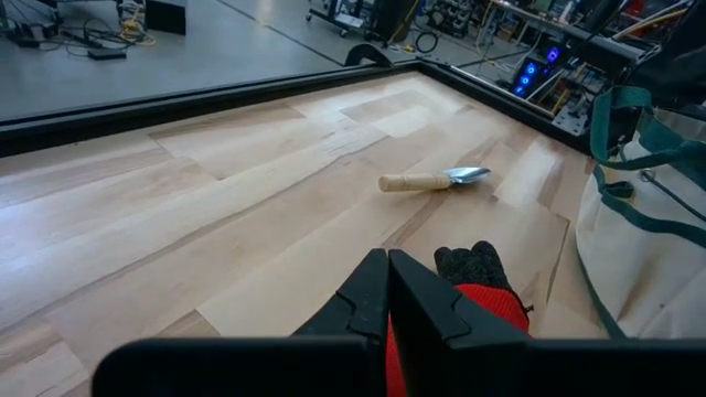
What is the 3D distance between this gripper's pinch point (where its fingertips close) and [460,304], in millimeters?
41

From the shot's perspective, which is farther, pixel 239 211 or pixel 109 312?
pixel 239 211

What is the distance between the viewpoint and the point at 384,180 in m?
0.34

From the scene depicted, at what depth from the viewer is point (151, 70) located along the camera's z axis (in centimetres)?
237.7

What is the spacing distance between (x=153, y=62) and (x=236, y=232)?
2764 millimetres

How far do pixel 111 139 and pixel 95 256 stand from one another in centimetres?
13.1

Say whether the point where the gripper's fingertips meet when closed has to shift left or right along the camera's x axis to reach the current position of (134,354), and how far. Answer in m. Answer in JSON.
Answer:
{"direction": "left", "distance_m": 0.032}

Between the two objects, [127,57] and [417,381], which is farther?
[127,57]

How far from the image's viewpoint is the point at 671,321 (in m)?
0.23

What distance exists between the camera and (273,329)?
208 mm

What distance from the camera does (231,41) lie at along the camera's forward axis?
321.6 cm

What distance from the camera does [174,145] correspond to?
316 mm

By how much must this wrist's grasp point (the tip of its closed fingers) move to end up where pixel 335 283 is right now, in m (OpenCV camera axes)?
(-0.024, 0.038, 0.137)

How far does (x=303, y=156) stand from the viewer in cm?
36.1

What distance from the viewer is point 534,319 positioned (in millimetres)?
273

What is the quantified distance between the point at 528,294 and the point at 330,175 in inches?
8.01

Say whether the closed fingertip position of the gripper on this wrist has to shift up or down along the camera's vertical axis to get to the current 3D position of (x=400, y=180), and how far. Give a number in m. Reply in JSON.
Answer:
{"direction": "up", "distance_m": 0.040}

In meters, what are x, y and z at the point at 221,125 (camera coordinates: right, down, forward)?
(-0.137, -0.078, 0.362)

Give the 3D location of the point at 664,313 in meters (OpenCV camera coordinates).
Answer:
(0.205, 0.074, 0.234)

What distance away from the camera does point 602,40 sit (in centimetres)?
97.1

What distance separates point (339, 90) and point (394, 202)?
25.2 centimetres

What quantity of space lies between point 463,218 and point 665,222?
153 millimetres

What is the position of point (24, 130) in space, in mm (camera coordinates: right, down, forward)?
(-239, -51, 255)

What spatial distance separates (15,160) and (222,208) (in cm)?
14.4

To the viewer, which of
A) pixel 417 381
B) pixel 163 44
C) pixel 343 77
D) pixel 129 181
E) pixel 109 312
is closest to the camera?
pixel 417 381

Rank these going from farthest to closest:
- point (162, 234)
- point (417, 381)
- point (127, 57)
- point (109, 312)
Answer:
point (127, 57), point (162, 234), point (109, 312), point (417, 381)

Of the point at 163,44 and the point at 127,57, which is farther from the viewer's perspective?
the point at 163,44
